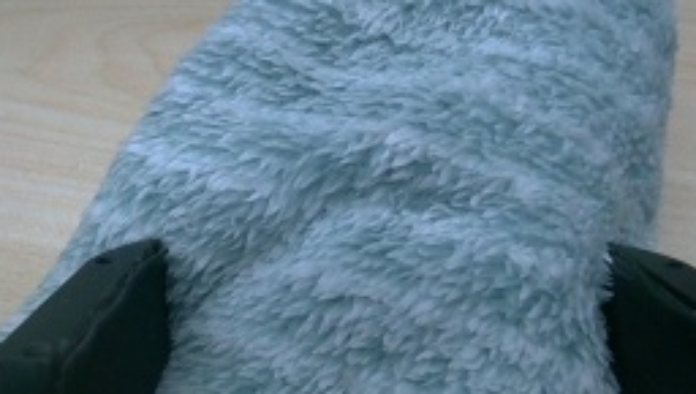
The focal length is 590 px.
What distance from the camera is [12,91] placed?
0.515 ft

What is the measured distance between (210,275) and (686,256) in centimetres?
9.9

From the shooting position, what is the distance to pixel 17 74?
16.1 centimetres

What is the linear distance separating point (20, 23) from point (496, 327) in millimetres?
165

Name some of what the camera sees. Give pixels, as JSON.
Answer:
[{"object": "cloth", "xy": [403, 158]}]

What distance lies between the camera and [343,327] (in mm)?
81

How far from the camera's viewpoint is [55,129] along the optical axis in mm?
149

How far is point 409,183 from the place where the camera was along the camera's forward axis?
9.0cm

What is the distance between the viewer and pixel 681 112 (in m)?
0.151

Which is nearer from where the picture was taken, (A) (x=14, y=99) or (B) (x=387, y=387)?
(B) (x=387, y=387)

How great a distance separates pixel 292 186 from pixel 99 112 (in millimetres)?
86

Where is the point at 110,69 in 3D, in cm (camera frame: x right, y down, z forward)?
(-6.5, -3.5, 16.2)

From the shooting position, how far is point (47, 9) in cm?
17.7

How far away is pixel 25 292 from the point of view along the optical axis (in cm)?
12.2

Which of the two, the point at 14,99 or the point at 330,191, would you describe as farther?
the point at 14,99

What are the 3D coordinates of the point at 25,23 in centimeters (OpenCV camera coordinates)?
(-9.5, -5.1, 17.3)
